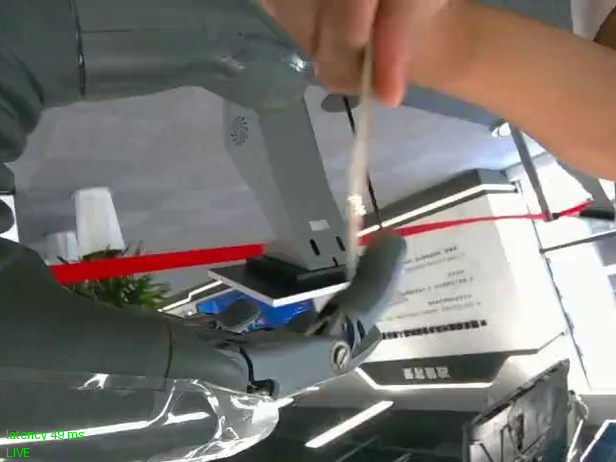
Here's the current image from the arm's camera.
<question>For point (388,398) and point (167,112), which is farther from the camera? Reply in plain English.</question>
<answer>Looks like point (388,398).</answer>
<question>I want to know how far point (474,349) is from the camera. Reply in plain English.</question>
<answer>5.21 meters.</answer>
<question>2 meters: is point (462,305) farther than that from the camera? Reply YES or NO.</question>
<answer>YES</answer>
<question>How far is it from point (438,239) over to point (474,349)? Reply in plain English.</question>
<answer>Roughly 1.44 meters in a straight line.</answer>
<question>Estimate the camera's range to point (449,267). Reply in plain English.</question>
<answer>It's about 5.39 meters away.</answer>
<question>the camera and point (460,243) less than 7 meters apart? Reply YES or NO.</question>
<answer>YES</answer>
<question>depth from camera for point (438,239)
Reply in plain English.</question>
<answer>The camera is 5.47 meters from point (438,239).</answer>
